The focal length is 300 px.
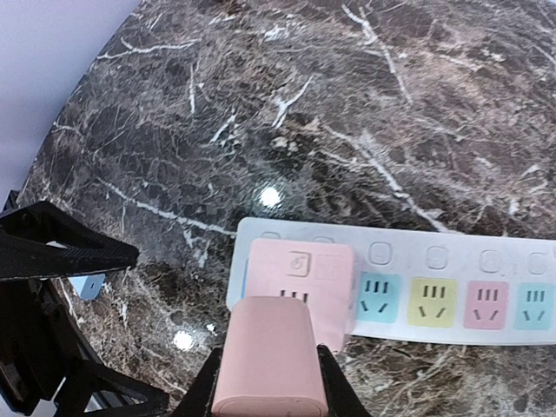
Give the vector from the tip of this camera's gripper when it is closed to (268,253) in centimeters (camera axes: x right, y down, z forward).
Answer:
(-0.1, -2.8, 7.0)

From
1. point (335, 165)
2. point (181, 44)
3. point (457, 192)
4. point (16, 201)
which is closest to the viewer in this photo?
point (457, 192)

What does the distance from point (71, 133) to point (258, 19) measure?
1.217ft

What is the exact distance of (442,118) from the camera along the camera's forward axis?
233 mm

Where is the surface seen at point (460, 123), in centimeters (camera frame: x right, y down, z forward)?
(17.4, -7.8, 22.5)

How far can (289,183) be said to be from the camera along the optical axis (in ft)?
0.88

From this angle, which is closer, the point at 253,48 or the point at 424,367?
the point at 424,367

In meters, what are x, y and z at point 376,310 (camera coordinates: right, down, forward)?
(0.074, 0.070, 0.190)

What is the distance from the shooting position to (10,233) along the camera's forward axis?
10.8 centimetres

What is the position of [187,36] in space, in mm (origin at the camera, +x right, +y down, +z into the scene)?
(-124, -259, 386)

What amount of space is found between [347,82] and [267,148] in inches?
4.20

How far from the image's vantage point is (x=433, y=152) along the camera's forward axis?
230 millimetres

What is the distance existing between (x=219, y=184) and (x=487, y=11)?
0.38m

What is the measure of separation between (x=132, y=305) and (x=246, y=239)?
0.559 ft

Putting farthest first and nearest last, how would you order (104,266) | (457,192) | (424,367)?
(457,192) → (424,367) → (104,266)

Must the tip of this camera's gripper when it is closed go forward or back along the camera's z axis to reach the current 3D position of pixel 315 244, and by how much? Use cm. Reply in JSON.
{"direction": "forward", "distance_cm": 6.2}

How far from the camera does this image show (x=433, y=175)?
0.741 ft

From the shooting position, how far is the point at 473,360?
177mm

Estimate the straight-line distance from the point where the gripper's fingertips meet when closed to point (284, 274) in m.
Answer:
0.07

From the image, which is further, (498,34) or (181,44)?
(181,44)

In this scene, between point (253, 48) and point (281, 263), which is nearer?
point (281, 263)

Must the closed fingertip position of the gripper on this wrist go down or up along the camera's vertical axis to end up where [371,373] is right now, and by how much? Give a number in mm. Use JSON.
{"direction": "down", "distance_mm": 79}

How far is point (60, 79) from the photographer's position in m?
0.48

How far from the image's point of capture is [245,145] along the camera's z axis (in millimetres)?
296

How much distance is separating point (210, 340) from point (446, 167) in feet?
0.86

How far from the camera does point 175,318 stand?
27.5 centimetres

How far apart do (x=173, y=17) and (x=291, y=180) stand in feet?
1.26
